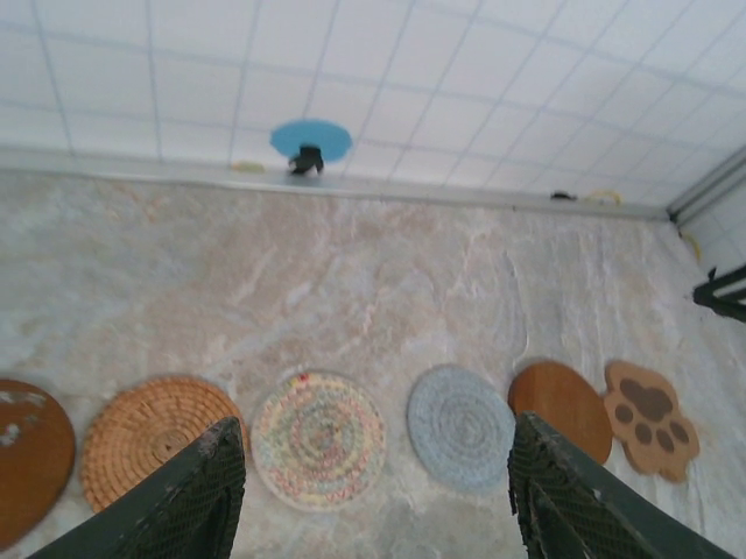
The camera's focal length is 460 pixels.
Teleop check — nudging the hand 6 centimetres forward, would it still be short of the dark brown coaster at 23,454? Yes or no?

Yes.

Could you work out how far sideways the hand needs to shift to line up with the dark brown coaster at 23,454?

Close to 22.0 centimetres left.

